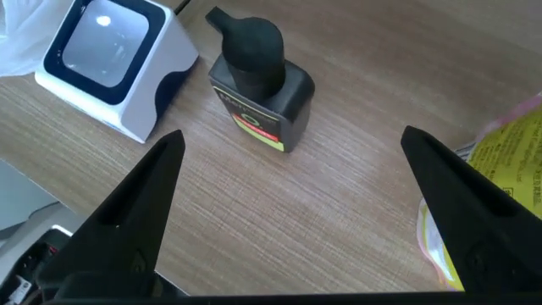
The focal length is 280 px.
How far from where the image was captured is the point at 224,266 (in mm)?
246

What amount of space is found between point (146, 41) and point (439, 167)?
0.748ft

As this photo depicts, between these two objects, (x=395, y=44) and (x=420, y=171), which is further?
(x=395, y=44)

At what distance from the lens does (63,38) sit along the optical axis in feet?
0.78

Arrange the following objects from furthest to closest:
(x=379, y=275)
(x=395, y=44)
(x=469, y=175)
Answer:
(x=395, y=44)
(x=379, y=275)
(x=469, y=175)

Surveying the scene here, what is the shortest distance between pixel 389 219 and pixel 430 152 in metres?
0.16

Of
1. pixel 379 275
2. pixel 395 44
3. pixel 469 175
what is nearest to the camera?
pixel 469 175

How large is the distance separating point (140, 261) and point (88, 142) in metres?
0.25

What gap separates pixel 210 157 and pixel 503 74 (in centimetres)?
28.9

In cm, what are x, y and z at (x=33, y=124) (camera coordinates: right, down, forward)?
(-24.7, -2.8, 28.9)

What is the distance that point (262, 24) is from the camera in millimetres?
140

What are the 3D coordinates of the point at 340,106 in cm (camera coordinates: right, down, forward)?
(6.8, -4.3, 26.8)

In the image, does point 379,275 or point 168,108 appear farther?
point 168,108

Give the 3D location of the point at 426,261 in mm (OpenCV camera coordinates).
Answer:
(132, 93, 234)

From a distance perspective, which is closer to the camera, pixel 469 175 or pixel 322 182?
pixel 469 175

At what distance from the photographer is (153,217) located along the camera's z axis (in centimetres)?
8.9

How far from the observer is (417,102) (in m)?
0.26

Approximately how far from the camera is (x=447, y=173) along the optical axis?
8.8cm

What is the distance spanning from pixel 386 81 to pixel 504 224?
0.22m

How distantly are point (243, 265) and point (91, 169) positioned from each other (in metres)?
0.18

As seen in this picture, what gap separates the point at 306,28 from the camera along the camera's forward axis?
289 millimetres

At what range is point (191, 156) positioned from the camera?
0.884ft

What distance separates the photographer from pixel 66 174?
276 mm
